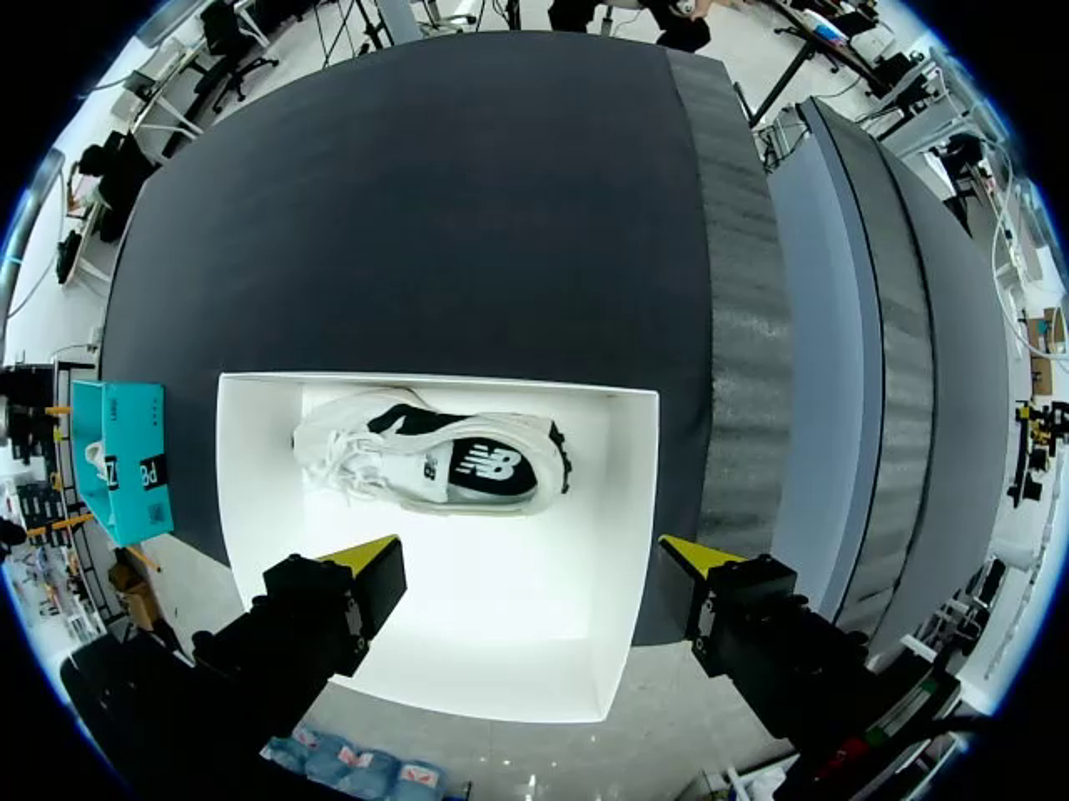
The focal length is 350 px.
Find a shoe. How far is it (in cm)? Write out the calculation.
Pixel: (373, 446)
Opposite edges: (419, 511), (440, 413)
Size in the image = √((440 - 419)² + (511 - 413)²) = 100 px
True size ≈ 8.9 cm
Depth = focal length × true size / size in the image = 350 × 8.9 / 100 = 31.1 cm
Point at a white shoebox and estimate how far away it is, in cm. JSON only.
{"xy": [510, 626], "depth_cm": 36.6}
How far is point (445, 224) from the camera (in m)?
0.364
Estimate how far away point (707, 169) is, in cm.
35.4
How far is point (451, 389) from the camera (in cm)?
36.4
